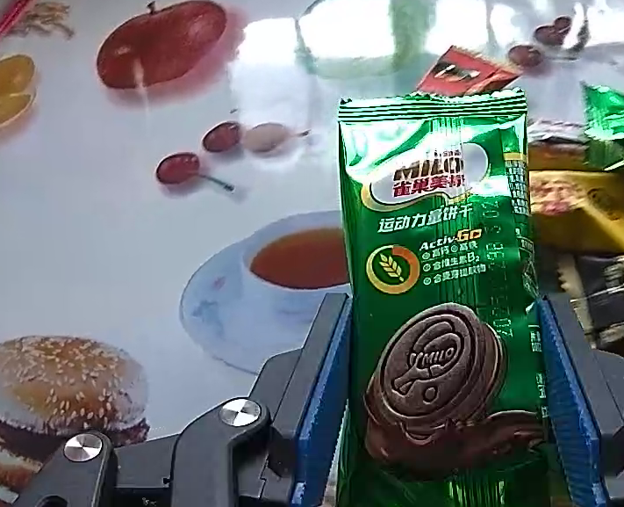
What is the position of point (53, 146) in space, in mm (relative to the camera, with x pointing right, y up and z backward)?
(-139, 49, -258)

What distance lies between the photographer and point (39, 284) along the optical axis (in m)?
0.213

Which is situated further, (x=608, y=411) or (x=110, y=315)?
(x=110, y=315)

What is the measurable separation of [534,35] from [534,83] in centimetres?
3.9

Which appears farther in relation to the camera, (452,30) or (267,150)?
(452,30)

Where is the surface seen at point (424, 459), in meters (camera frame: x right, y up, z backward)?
(0.021, -0.043, -0.104)

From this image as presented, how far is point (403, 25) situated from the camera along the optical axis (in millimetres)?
262

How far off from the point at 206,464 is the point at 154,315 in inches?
5.15

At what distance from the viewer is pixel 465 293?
11.5cm

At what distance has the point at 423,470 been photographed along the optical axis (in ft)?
0.339

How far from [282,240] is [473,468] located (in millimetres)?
123

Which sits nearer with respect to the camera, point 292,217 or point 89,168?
point 292,217

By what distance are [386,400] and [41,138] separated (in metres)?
0.239

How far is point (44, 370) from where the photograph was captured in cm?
19.2

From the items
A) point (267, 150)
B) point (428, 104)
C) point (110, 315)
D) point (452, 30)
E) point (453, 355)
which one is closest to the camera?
point (453, 355)

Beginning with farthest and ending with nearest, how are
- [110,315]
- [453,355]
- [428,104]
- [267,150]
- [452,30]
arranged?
[452,30] > [267,150] > [110,315] > [428,104] > [453,355]

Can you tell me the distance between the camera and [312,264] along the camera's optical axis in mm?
198

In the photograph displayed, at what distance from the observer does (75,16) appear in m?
0.330

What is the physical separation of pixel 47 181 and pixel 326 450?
0.215m

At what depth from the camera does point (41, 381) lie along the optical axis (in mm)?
190

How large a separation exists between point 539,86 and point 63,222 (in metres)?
0.229

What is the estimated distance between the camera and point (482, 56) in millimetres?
230

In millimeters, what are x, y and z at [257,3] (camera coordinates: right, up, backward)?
(-37, 144, -295)
